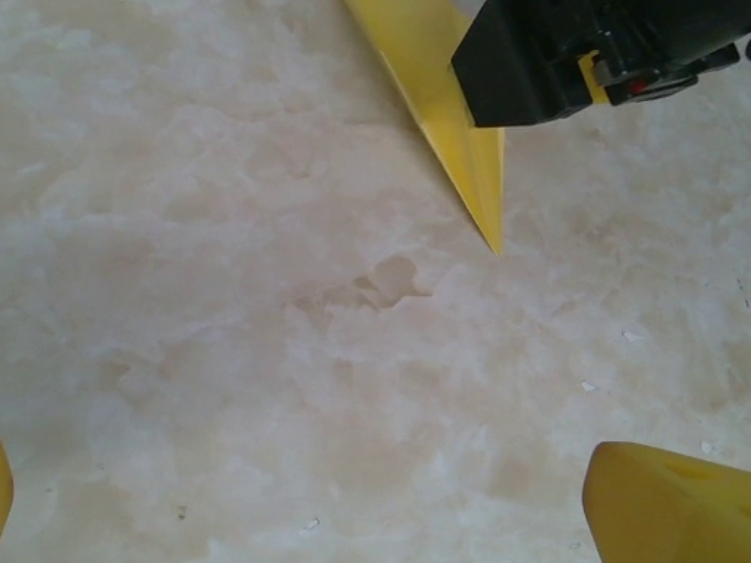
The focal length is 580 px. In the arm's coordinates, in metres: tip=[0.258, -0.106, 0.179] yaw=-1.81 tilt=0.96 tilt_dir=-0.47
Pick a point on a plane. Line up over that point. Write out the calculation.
Plane: at (437, 72)
Going straight down, the gripper lands at: (168, 516)
Error right in the image: about 0.128 m
Error up in the image: about 0.241 m
Image right, in the arm's axes = (cos(yaw), sin(yaw)) = (cos(-1.81), sin(-1.81)) = (-0.237, -0.972)
Image up, in the arm's axes = (-sin(yaw), cos(yaw)) = (0.972, -0.237)
Move = error right * image right + error up * image up = 0.128 * (-0.237, -0.972) + 0.241 * (0.972, -0.237) = (0.204, -0.182) m
Goal = tip + move = (0.258, -0.106) + (0.204, -0.182) = (0.462, -0.288) m
Distance to move = sqrt(0.204^2 + (-0.182)^2) = 0.273 m
Lined up before the move (within 0.02 m)? 0.273 >= 0.02, so no
